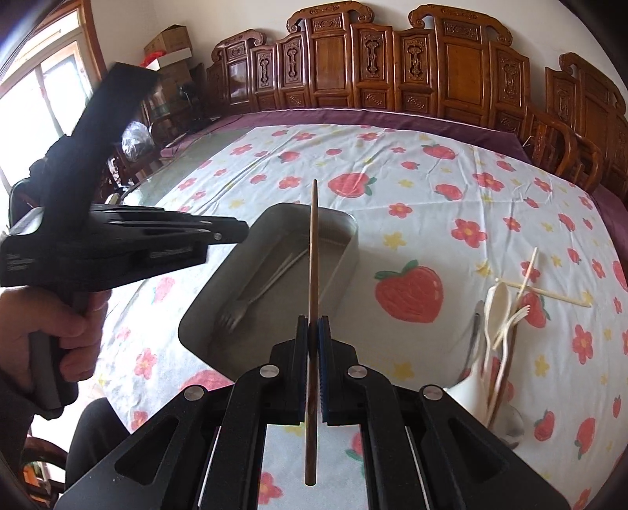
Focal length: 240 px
(1) How big is the depth gap between the surface at (233, 95) and the surface at (113, 212)? (Unit: centimetres) Reply in plain English.
Solution: The surface at (233, 95) sits 127.4 cm further back.
(2) I'd like to know the distance between the surface at (113, 212) and the surface at (401, 377). (Unit: centimetres) Reply in plain English.
Solution: approx 25.6 cm
(3) Going by depth from the camera, is the surface at (466, 209) the nearer one relative to the surface at (261, 67)? True or false?
Solution: true
(4) closer one? the surface at (401, 377) / the surface at (172, 235)
Reply in plain English.
Solution: That would be the surface at (172, 235).
(5) What's the range from the camera to the surface at (493, 328)? (Unit: centimetres) Reply in plain English.
Solution: 19.2 cm from the camera.
